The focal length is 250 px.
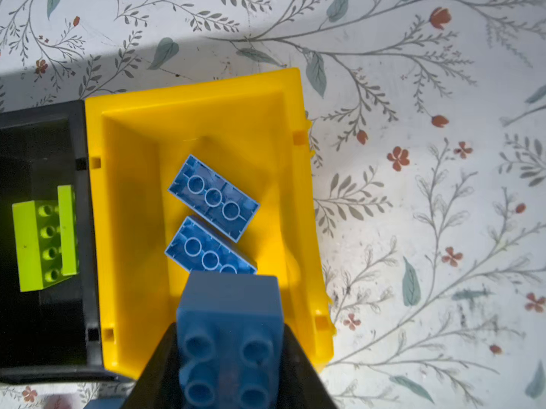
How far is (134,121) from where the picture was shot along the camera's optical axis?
5.67 inches

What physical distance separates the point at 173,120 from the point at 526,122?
26.1cm

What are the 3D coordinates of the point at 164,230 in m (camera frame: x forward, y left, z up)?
(0.198, 0.090, -0.020)

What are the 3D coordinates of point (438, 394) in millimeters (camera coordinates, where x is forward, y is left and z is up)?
(221, -122, -133)

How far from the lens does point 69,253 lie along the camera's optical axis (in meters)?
0.17

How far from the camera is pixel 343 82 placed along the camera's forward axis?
21.4 centimetres

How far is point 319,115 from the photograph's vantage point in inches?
8.39

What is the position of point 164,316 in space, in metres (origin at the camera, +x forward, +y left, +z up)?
(0.184, 0.083, -0.079)

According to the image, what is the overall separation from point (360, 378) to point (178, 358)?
188 millimetres

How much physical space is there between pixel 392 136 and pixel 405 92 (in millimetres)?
34

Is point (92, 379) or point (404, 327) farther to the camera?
point (404, 327)

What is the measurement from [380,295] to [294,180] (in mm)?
133

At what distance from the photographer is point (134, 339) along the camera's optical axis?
14.1 cm

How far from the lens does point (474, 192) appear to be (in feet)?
0.72

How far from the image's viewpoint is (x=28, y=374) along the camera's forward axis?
160 mm

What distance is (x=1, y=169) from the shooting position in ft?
0.56

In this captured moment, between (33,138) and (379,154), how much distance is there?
25.3 centimetres

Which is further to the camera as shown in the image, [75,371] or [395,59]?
[395,59]

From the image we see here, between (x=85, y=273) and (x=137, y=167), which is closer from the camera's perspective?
(x=85, y=273)

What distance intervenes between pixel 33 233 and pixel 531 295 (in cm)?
37.4

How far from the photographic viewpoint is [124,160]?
0.14m

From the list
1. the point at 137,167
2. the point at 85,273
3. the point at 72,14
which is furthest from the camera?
the point at 72,14

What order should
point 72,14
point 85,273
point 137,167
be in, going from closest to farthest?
point 85,273
point 137,167
point 72,14
